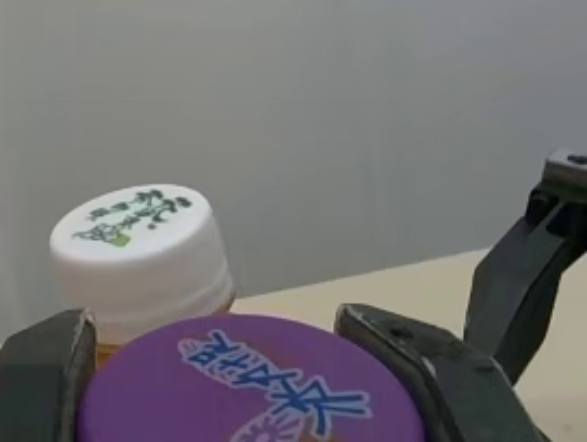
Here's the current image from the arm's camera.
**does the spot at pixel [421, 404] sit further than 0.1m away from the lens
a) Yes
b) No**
b

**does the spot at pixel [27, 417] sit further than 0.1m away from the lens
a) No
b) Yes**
a

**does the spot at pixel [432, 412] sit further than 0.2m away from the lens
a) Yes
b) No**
b

